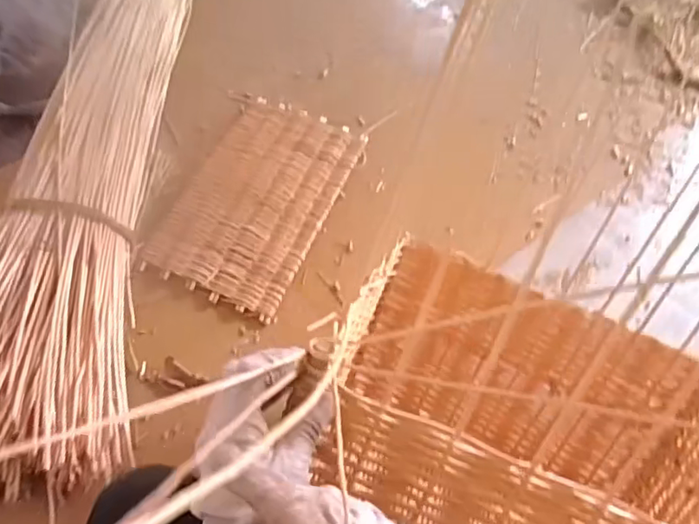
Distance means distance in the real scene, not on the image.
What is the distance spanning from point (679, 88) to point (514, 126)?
45.5 centimetres

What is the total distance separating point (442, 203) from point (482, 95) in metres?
0.353

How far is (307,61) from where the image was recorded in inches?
54.18

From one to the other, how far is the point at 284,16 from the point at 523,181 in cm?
71.3

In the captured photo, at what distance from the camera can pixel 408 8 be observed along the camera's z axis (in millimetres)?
1532

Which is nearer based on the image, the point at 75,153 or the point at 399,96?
the point at 75,153

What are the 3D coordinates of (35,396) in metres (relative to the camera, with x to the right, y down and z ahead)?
(-0.389, 0.166, 0.682)

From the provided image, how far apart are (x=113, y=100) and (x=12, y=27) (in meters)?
0.316

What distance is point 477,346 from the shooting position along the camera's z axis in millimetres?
835

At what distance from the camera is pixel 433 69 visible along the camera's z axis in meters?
1.432

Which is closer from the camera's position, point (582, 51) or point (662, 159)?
point (662, 159)

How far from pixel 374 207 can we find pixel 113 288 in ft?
1.727

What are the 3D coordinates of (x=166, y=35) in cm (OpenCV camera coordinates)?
(-39.1, -48.1, 123.9)

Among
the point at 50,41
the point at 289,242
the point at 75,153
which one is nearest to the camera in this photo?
the point at 75,153

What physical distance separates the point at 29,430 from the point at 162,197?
490 millimetres

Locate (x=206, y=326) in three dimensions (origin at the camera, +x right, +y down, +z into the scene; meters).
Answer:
(-0.239, 0.107, 0.947)

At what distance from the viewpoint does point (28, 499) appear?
726mm

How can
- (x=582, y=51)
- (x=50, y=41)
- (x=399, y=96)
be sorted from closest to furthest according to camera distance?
(x=50, y=41) < (x=399, y=96) < (x=582, y=51)

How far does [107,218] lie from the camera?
896 mm

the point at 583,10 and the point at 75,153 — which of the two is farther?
the point at 583,10

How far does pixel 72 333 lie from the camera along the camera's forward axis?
2.462 ft

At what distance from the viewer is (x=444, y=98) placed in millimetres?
1377

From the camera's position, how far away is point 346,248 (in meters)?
1.083
